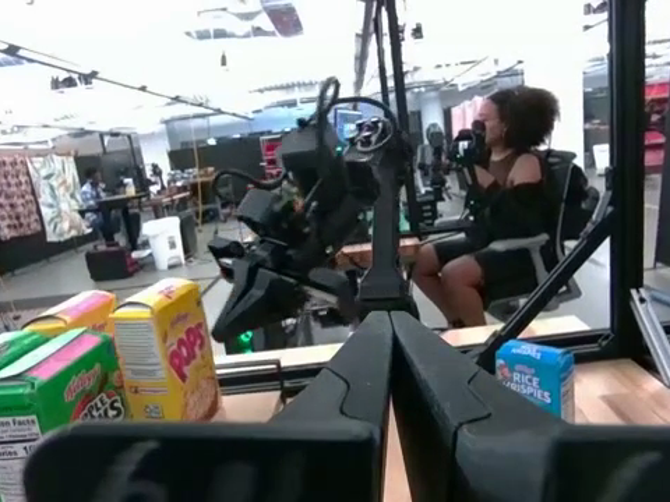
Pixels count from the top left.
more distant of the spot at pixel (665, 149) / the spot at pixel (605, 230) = spot at pixel (665, 149)
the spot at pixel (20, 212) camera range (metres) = 5.02
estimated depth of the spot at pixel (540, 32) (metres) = 4.39
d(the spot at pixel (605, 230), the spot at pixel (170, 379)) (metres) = 0.62
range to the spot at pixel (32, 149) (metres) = 5.18
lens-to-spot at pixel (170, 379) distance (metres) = 0.35
